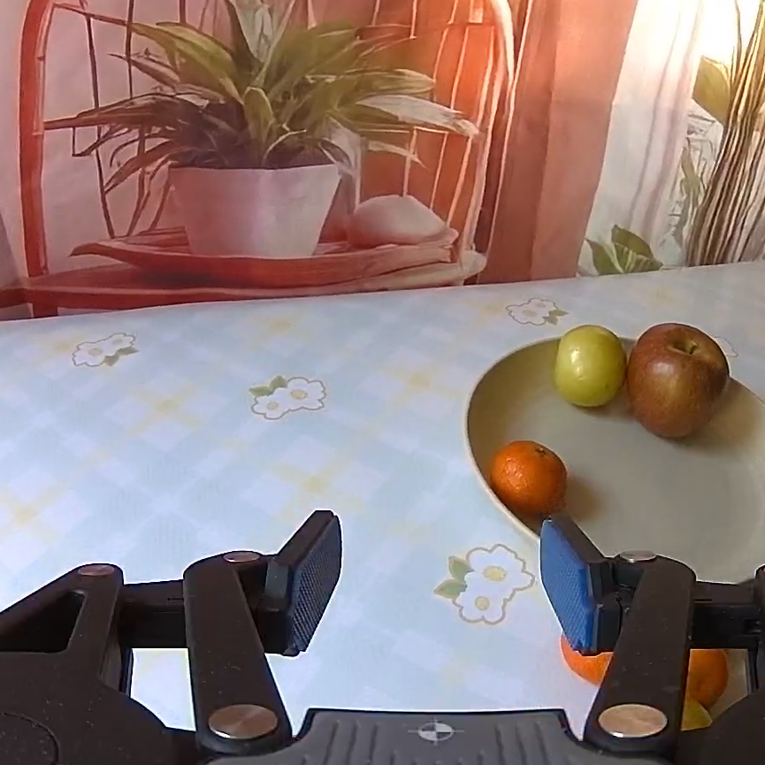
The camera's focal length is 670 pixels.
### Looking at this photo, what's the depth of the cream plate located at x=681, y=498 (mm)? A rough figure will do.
338 mm

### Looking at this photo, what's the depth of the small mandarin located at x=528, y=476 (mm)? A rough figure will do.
303 mm

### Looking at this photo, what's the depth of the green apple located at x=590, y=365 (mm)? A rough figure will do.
371 mm

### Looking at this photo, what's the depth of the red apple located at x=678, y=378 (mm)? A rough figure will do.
343 mm

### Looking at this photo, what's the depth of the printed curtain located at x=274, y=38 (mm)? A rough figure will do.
449 mm

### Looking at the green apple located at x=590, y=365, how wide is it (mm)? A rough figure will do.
42 mm

